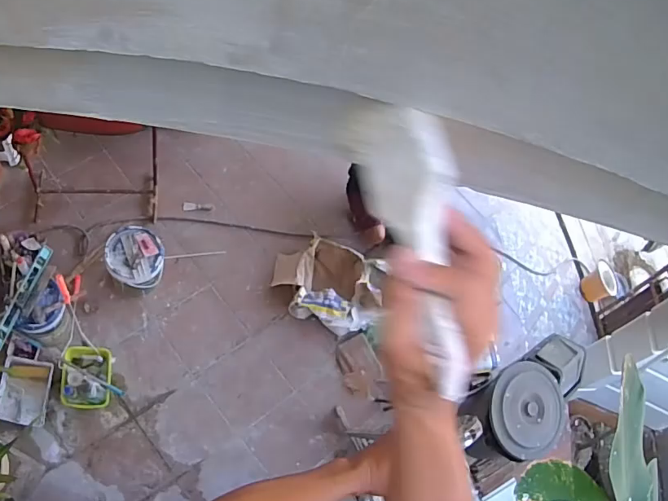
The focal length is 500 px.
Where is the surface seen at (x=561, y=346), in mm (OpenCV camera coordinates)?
(1074, 423, 2112)

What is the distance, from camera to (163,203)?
107.74 inches

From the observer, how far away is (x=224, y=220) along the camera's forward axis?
2.878 m

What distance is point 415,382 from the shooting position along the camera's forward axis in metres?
0.311

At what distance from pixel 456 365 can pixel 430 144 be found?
0.431ft

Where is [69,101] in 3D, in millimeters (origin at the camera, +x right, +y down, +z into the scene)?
(-188, -112, 317)

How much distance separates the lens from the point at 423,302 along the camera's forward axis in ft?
0.961

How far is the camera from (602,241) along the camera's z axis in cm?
395.3

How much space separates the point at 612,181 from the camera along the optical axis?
351 millimetres

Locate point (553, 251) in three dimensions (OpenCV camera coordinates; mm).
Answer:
(1706, 13, 3580)

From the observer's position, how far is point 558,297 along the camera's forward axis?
10.993ft

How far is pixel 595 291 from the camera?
346.0 cm

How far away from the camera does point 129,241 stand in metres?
2.250
